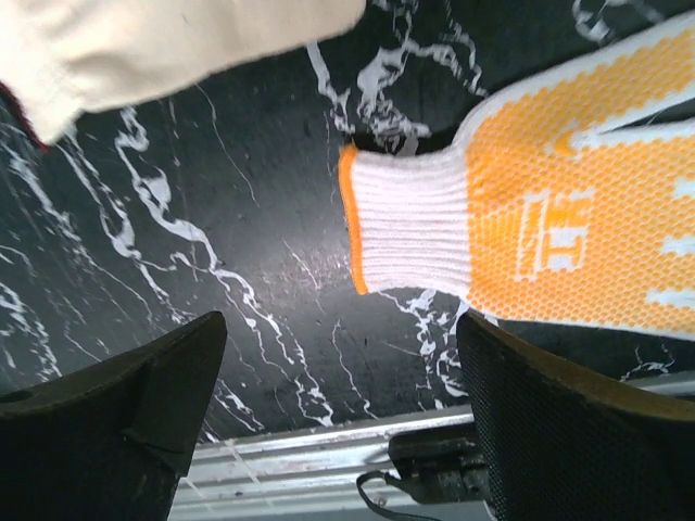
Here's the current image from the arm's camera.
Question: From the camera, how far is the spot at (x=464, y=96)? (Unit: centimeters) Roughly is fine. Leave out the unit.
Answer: 19

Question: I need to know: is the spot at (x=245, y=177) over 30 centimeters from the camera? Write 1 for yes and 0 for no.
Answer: 0

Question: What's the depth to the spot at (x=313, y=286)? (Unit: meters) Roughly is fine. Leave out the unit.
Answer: 0.25

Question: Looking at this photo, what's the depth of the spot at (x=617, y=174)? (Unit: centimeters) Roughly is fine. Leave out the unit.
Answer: 19

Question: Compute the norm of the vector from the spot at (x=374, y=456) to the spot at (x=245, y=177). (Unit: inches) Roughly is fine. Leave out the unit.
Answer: 9

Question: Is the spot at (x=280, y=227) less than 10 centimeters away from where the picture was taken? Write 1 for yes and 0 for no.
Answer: 0

